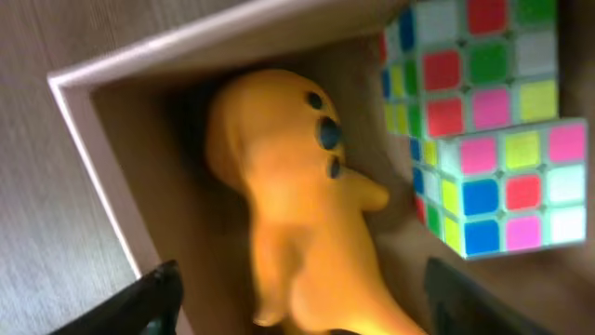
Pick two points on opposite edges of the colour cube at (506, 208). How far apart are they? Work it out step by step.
Real size: about 5.7 cm
Opposite edges: (497, 130), (512, 251)
Size in the image = sqrt((512 - 497)^2 + (251 - 130)^2) = 122 px
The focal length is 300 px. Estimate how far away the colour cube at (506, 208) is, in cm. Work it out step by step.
Depth = focal length * real size / size in the image = 300 * 5.7 / 122 = 14.0 cm
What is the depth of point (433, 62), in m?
0.12
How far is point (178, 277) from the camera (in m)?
0.09
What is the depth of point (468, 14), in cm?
12.1
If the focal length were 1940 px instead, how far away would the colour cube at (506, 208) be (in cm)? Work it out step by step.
Depth = focal length * real size / size in the image = 1940 * 5.7 / 122 = 90.6 cm
